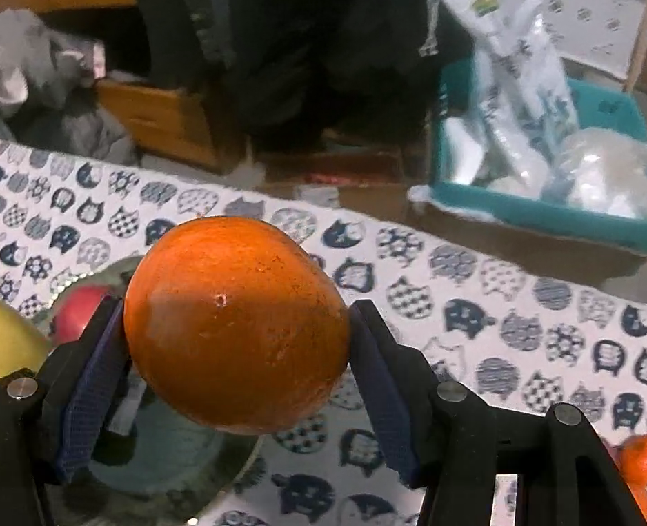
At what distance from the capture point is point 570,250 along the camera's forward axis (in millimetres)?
480

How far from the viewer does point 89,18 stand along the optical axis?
787 millimetres

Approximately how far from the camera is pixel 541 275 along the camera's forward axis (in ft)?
1.720

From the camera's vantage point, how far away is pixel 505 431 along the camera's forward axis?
78 mm

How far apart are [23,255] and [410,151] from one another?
0.624 meters

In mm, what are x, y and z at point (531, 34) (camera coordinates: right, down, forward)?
(306, -293, 480)

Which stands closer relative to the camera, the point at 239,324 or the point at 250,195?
the point at 239,324

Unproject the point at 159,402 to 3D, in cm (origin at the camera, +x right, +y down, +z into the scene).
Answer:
(-12.6, 11.6, 31.4)

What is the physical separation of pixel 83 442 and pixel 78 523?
0.276m

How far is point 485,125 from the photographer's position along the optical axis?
499mm

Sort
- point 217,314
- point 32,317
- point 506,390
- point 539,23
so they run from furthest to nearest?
point 539,23 > point 32,317 > point 506,390 > point 217,314

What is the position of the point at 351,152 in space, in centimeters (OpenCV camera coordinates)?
(5.7, -21.1, 80.4)

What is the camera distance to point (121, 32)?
2.715 feet

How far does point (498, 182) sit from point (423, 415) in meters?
0.498

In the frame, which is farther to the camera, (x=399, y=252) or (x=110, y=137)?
(x=110, y=137)

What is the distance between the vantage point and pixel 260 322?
0.091 meters

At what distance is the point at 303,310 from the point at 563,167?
0.506 m

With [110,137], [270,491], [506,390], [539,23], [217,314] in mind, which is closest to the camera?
[217,314]

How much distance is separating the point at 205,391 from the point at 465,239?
1.540ft

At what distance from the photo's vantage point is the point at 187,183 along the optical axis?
0.428m

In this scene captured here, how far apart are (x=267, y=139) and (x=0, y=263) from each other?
1.999 ft

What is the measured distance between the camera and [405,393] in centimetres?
8.4

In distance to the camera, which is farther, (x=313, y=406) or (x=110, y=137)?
(x=110, y=137)
